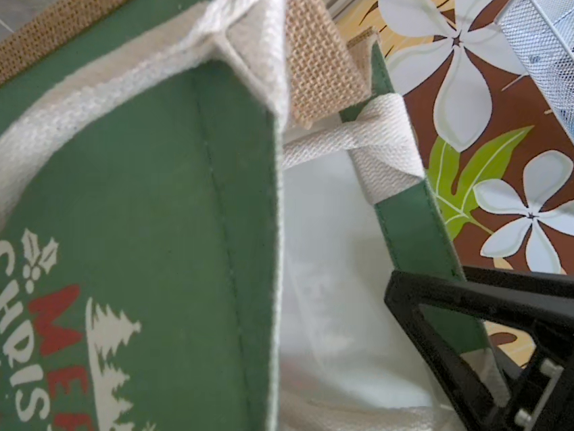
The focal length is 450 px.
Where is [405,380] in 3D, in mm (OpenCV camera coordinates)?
(51, 68, 207)

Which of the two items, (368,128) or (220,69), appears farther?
(368,128)

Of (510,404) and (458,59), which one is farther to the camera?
(458,59)

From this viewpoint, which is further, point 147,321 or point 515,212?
point 515,212

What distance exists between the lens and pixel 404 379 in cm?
20.7

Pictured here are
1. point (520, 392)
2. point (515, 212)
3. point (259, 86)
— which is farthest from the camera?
point (515, 212)

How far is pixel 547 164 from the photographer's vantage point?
56.6cm

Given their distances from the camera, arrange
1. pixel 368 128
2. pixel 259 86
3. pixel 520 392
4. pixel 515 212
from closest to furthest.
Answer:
pixel 259 86 → pixel 520 392 → pixel 368 128 → pixel 515 212

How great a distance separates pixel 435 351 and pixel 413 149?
3.27 inches

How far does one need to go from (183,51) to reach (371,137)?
13.2 centimetres

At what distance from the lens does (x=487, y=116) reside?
1.978 feet

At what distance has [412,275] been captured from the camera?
0.20 metres

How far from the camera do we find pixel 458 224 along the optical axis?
25.42 inches

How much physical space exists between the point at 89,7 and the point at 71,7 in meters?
0.01

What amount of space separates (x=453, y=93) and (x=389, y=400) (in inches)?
20.15

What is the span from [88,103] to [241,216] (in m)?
0.04

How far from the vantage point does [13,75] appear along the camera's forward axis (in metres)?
0.15

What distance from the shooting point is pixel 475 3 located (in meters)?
0.60

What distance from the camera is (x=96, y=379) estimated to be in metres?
0.11

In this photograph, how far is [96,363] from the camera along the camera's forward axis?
11.4 centimetres

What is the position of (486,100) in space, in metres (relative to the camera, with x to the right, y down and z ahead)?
(0.254, -0.139, 0.602)

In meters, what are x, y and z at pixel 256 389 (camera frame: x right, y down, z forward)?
(-0.006, 0.031, 0.087)

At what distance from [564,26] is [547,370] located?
1.652 feet
